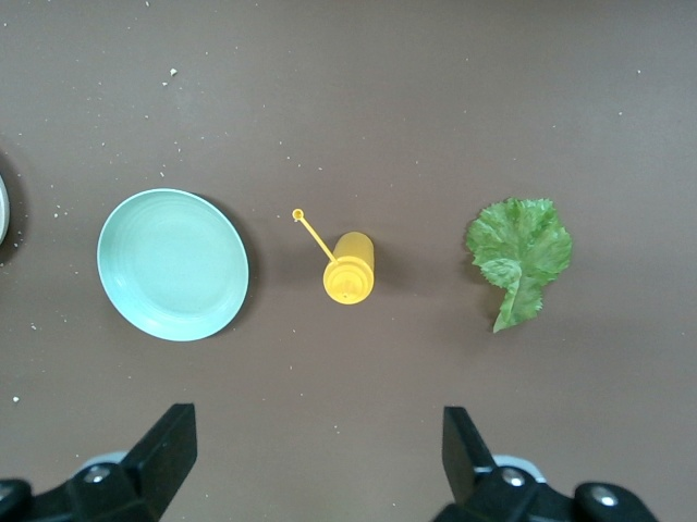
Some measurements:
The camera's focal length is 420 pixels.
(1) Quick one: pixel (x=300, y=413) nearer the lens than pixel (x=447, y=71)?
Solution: No.
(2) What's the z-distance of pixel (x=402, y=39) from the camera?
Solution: 47.3 cm.
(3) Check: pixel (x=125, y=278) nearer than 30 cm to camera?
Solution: No.
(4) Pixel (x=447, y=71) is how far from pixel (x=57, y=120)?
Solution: 48.2 cm.
